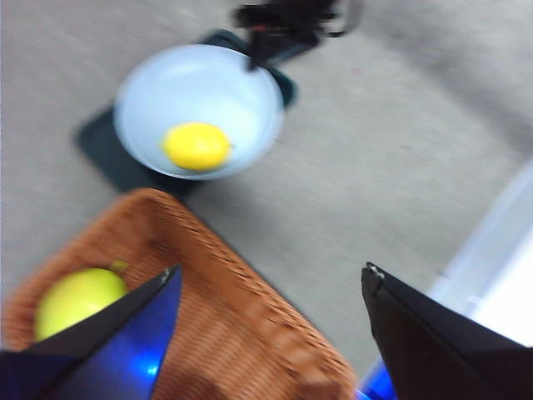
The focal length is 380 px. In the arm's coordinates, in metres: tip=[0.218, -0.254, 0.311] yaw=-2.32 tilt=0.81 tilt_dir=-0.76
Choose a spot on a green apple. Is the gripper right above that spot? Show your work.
Green apple: pixel (76, 298)
Spot straight below the gripper: (274, 354)
Error right in the picture ≈ -0.177 m
Error up in the picture ≈ 0.043 m
Picture right, in the arm's axes = (cos(yaw), sin(yaw)) = (cos(-2.32), sin(-2.32)) = (-0.681, -0.732)
Picture up, in the arm's axes = (-sin(yaw), cos(yaw)) = (0.732, -0.681)
Move = error right × picture right + error up × picture up = -0.177 × (-0.681, -0.732) + 0.043 × (0.732, -0.681) = (0.152, 0.100) m
Target = tip + move = (0.218, -0.254) + (0.152, 0.100) = (0.370, -0.154) m
Distance to move = √(0.152² + 0.100²) = 0.182 m
Lined up (within 0.02 m)? 0.182 ≥ 0.02, so no
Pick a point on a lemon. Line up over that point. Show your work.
Lemon: pixel (197, 146)
Spot straight below the gripper: (274, 354)
Error right in the picture ≈ -0.086 m
Error up in the picture ≈ 0.217 m
Picture right, in the arm's axes = (cos(yaw), sin(yaw)) = (cos(-2.32), sin(-2.32)) = (-0.681, -0.732)
Picture up, in the arm's axes = (-sin(yaw), cos(yaw)) = (0.732, -0.681)
Move = error right × picture right + error up × picture up = -0.086 × (-0.681, -0.732) + 0.217 × (0.732, -0.681) = (0.217, -0.085) m
Target = tip + move = (0.218, -0.254) + (0.217, -0.085) = (0.435, -0.339) m
Distance to move = √(0.217² + (-0.085)²) = 0.233 m
Lined up before the move (within 0.02 m)? 0.233 ≥ 0.02, so no
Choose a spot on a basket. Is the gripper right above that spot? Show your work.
Basket: pixel (217, 317)
Spot straight below the gripper: (274, 354)
Error right in the picture ≈ -0.061 m
Error up in the picture ≈ 0.038 m
Picture right, in the arm's axes = (cos(yaw), sin(yaw)) = (cos(-2.32), sin(-2.32)) = (-0.681, -0.732)
Picture up, in the arm's axes = (-sin(yaw), cos(yaw)) = (0.732, -0.681)
Move = error right × picture right + error up × picture up = -0.061 × (-0.681, -0.732) + 0.038 × (0.732, -0.681) = (0.069, 0.019) m
Target = tip + move = (0.218, -0.254) + (0.069, 0.019) = (0.287, -0.235) m
Distance to move = √(0.069² + 0.019²) = 0.072 m
Lined up (within 0.02 m)? 0.072 ≥ 0.02, so no
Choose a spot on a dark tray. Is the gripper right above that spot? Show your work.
Dark tray: pixel (101, 150)
Spot straight below the gripper: (274, 354)
Error right in the picture ≈ -0.222 m
Error up in the picture ≈ 0.248 m
Picture right, in the arm's axes = (cos(yaw), sin(yaw)) = (cos(-2.32), sin(-2.32)) = (-0.681, -0.732)
Picture up, in the arm's axes = (-sin(yaw), cos(yaw)) = (0.732, -0.681)
Move = error right × picture right + error up × picture up = -0.222 × (-0.681, -0.732) + 0.248 × (0.732, -0.681) = (0.333, -0.006) m
Target = tip + move = (0.218, -0.254) + (0.333, -0.006) = (0.551, -0.260) m
Distance to move = √(0.333² + (-0.006)²) = 0.333 m
Lined up (within 0.02 m)? 0.333 ≥ 0.02, so no
